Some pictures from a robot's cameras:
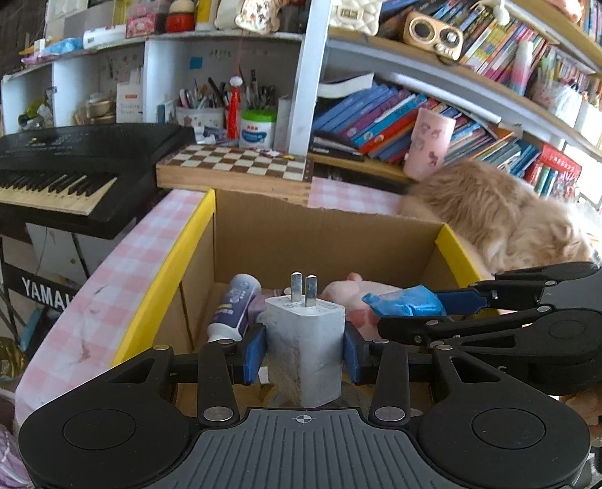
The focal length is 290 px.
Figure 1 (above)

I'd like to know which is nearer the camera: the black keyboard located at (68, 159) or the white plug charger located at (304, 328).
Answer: white plug charger
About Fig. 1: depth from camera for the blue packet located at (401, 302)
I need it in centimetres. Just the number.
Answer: 17.9
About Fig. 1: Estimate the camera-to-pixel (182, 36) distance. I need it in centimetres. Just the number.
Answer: 52.3
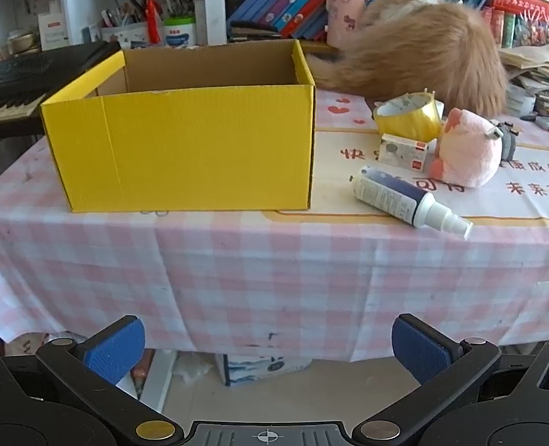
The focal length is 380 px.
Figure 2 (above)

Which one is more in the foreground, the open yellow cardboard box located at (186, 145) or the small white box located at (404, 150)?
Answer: open yellow cardboard box
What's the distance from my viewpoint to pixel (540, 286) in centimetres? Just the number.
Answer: 34.2
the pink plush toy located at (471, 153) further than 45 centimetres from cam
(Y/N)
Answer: N
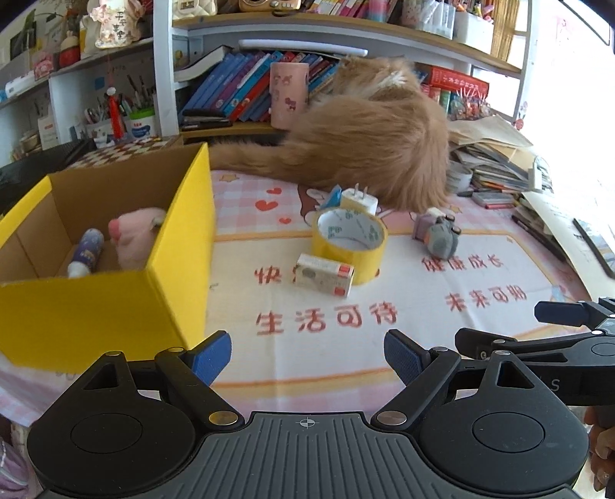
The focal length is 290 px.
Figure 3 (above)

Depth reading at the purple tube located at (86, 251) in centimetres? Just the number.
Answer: 26.3
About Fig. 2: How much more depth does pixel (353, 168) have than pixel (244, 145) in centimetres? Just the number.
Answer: 10.8
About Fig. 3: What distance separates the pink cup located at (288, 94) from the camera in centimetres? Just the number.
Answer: 55.0
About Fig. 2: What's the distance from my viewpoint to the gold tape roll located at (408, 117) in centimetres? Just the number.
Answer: 40.3
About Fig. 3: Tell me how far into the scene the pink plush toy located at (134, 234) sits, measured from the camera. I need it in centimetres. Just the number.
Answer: 22.6
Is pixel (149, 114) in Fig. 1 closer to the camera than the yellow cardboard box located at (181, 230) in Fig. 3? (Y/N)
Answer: N
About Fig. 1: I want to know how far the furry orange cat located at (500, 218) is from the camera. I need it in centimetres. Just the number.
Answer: 42.2
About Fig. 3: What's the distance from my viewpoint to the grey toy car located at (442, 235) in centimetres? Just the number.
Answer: 31.6
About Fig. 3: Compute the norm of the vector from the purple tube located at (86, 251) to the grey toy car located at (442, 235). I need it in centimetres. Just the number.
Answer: 42.4
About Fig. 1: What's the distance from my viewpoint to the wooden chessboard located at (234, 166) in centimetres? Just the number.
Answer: 48.8
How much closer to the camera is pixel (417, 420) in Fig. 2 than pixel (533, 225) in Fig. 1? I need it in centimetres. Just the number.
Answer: 32.2
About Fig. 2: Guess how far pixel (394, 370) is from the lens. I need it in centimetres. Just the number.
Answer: 100.6
